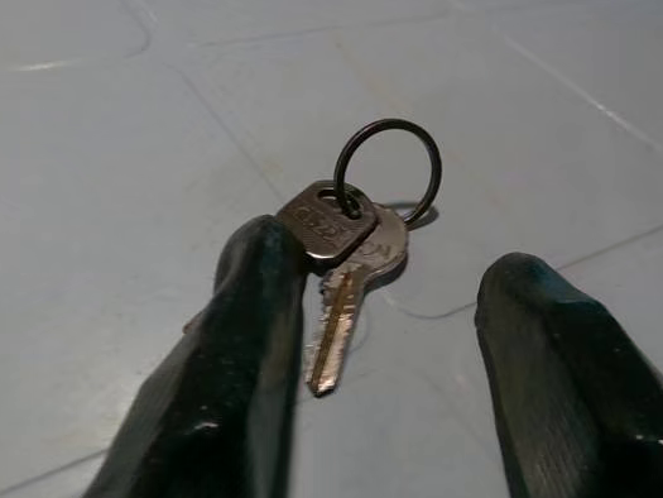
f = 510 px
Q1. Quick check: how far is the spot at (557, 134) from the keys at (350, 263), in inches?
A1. 3.1 in.

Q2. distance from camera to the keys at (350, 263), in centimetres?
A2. 11.2 cm.

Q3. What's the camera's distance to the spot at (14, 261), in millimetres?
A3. 100 mm.

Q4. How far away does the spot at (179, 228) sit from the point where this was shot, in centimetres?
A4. 10.9 cm.

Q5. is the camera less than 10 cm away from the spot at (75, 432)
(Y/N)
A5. Y.

